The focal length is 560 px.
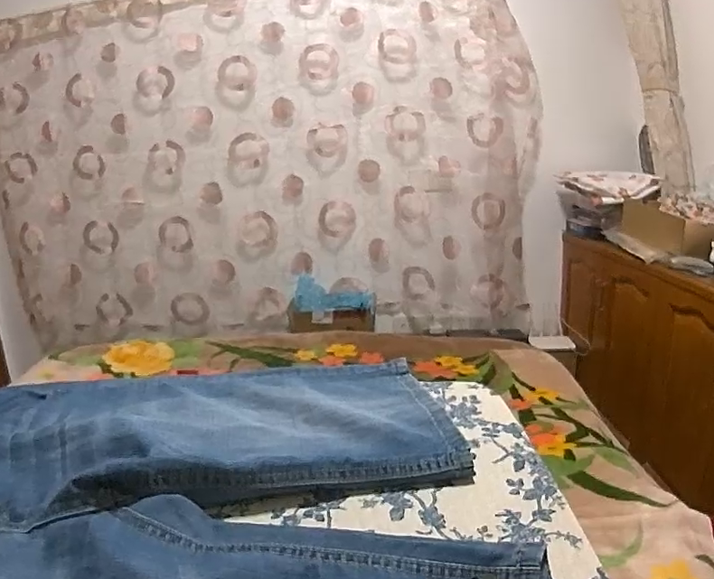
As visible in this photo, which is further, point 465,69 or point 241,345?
point 465,69

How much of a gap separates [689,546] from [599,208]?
5.059ft

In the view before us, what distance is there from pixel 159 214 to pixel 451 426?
1.95m

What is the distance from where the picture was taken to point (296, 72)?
2.10m

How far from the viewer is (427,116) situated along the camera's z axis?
2.15 metres

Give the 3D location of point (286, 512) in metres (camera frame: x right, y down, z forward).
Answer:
(-0.046, 0.151, 0.356)

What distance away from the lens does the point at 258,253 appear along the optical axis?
2.23 meters

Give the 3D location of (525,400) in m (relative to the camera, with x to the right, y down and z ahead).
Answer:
(0.379, 0.225, 1.179)

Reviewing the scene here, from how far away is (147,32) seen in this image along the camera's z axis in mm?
1999

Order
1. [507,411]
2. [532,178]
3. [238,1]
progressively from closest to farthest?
[507,411], [238,1], [532,178]

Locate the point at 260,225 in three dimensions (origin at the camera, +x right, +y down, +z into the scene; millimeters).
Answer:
(-374, -260, 2205)

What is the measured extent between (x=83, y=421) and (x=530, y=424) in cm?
88.4

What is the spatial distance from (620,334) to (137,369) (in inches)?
63.55

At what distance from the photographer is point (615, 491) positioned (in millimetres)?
815

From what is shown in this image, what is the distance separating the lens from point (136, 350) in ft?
4.92

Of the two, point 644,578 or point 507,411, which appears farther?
point 644,578

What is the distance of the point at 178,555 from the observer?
0.914 feet

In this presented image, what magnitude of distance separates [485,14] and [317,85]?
0.78m

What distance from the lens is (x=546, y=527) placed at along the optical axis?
33.9 centimetres

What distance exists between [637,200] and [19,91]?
8.004 ft

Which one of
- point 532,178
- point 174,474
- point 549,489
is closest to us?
point 174,474

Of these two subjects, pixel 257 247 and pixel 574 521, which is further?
pixel 257 247

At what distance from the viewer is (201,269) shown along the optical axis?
7.268 ft
